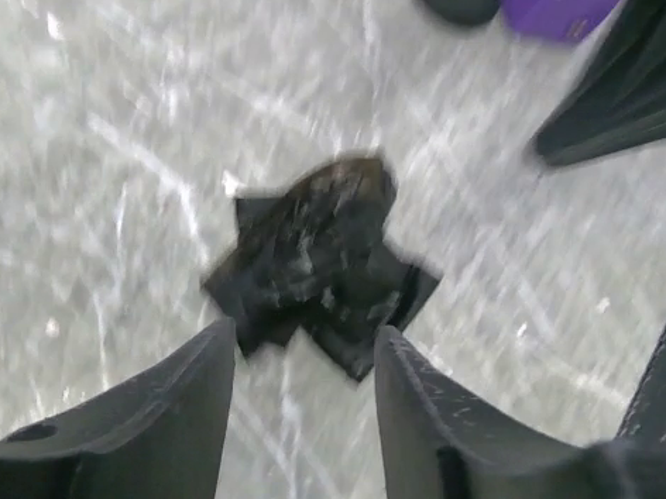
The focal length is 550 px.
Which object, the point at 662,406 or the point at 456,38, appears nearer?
the point at 662,406

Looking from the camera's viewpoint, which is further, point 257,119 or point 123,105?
point 257,119

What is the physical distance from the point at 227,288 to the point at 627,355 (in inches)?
16.12

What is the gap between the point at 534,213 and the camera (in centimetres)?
56.5

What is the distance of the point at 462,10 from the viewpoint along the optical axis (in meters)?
0.606

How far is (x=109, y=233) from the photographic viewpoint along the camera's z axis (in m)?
0.421

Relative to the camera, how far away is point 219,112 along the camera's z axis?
48.5cm

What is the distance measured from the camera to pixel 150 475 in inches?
3.15

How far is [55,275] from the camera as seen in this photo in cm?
39.8

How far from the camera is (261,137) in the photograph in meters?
0.491

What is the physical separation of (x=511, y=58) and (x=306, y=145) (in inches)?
11.13

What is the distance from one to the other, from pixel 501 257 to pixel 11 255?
41.9cm

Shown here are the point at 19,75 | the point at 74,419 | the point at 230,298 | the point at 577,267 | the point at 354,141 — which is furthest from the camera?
the point at 577,267

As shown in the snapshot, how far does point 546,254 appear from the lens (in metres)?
0.554

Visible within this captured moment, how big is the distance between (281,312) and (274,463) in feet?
0.379

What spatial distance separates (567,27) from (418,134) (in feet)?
0.794

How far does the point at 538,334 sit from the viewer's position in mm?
520

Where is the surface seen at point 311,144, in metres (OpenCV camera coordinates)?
(-0.020, -0.095, 0.505)

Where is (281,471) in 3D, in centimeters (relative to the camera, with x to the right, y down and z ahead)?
(-3.9, 16.6, 40.6)

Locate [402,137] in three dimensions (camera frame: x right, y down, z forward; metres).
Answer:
(0.068, -0.108, 0.541)

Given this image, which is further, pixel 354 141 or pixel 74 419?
pixel 354 141

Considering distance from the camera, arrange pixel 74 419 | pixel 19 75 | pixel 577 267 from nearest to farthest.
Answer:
pixel 74 419 → pixel 19 75 → pixel 577 267

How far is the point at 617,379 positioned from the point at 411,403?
526 millimetres
